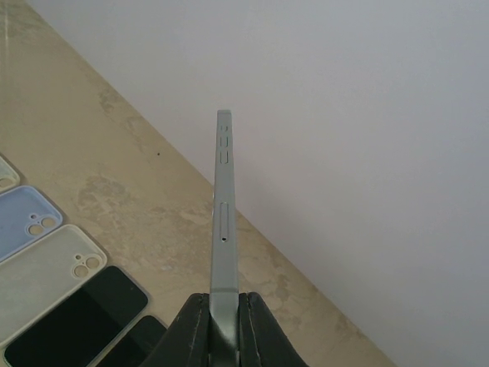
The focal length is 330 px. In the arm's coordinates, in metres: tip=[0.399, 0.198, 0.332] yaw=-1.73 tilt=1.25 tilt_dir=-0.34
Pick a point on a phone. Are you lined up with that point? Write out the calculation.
Phone: pixel (223, 216)
Where the gripper would land, going straight down: (225, 311)
Error right in the image ≈ -0.003 m
Error up in the image ≈ 0.032 m
Image right, in the arm's axes = (cos(yaw), sin(yaw)) = (cos(-1.73), sin(-1.73)) = (-0.159, -0.987)
Image up, in the arm's axes = (-sin(yaw), cos(yaw)) = (0.987, -0.159)
Move = error right × image right + error up × image up = -0.003 × (-0.159, -0.987) + 0.032 × (0.987, -0.159) = (0.032, -0.002) m
Target = tip + move = (0.399, 0.198) + (0.032, -0.002) = (0.431, 0.196) m
Distance to move = √(0.032² + (-0.002)²) = 0.032 m
Lined up (within 0.02 m)? 0.032 ≥ 0.02, so no
